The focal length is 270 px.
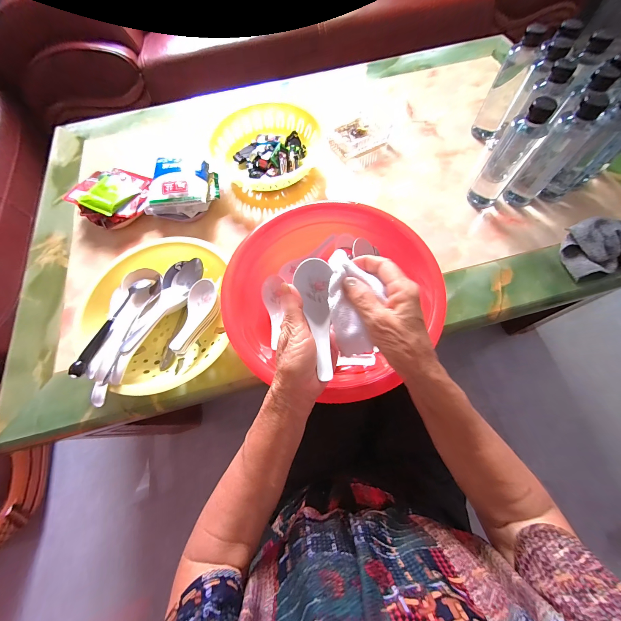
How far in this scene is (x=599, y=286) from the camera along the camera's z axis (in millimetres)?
455

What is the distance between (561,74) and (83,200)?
2.849 ft

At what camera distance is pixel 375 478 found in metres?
0.441

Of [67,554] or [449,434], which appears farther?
[67,554]

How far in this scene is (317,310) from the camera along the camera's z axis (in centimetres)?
30.0

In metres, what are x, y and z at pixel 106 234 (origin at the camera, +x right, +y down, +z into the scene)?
(-0.420, -0.157, 0.550)

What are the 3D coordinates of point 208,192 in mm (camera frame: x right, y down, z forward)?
(-204, -238, 537)

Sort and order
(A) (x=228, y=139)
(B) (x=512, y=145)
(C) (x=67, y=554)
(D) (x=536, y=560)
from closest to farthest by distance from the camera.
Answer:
(D) (x=536, y=560), (B) (x=512, y=145), (A) (x=228, y=139), (C) (x=67, y=554)

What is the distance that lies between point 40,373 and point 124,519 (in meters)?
0.606

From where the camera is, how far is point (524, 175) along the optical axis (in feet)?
1.635

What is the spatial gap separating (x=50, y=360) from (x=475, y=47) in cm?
124.2

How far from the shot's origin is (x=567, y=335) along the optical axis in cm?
93.6

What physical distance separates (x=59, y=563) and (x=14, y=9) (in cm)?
172.7

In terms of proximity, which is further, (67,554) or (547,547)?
(67,554)

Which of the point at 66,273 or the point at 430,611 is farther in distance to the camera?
the point at 66,273

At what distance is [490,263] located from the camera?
473 mm

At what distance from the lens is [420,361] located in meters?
0.240

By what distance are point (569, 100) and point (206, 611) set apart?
31.62 inches

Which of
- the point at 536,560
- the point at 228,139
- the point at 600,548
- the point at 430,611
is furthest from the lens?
the point at 600,548

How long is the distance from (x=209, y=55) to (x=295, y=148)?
622 millimetres

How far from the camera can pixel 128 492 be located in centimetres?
79.4

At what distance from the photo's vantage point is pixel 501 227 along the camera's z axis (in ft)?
1.642

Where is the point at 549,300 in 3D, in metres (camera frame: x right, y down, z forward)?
(0.409, -0.017, 0.457)
